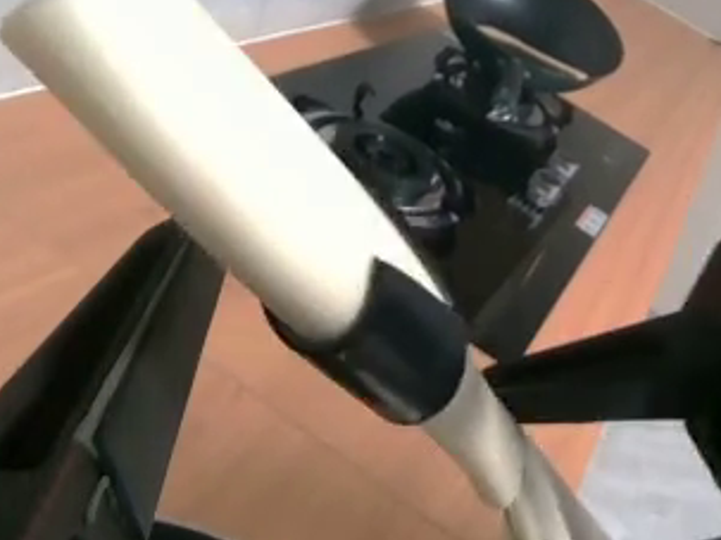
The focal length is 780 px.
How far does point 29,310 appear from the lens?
0.56 meters

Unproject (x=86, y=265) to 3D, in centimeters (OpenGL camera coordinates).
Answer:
(-20.5, 0.4, -61.4)

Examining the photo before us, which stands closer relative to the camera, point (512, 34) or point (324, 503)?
point (324, 503)

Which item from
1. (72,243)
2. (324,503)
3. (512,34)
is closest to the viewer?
(324,503)

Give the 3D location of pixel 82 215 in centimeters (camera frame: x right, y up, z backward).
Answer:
(-22.4, 4.5, -66.2)

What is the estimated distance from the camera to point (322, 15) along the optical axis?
1049mm

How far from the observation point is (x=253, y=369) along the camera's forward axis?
59.2 centimetres

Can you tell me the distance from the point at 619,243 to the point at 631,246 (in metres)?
0.02

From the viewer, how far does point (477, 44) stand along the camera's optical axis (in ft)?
3.26

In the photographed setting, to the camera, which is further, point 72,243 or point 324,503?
point 72,243

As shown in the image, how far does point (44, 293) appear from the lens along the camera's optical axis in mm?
578

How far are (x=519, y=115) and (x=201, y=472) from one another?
64.8cm

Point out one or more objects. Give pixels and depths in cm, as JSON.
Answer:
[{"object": "black pan", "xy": [529, 22], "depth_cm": 114.1}, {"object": "black cooktop", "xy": [484, 184], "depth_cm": 92.1}]

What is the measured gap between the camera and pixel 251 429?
0.54 m

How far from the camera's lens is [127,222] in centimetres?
67.5

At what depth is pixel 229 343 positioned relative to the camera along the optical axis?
0.60 metres

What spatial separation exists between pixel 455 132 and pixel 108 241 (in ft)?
1.56

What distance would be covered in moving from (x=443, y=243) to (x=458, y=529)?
33.2 centimetres
